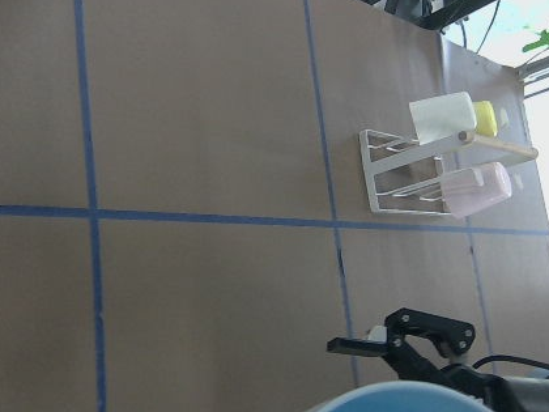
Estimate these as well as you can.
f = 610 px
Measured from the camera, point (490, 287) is 1.192 m away.
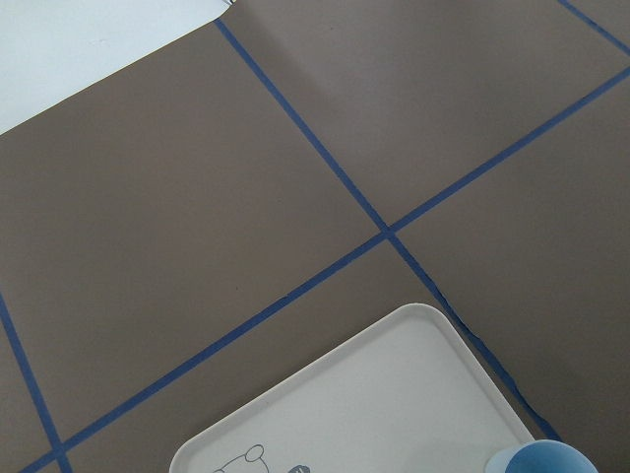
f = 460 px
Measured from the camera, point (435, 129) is 0.554 m away.
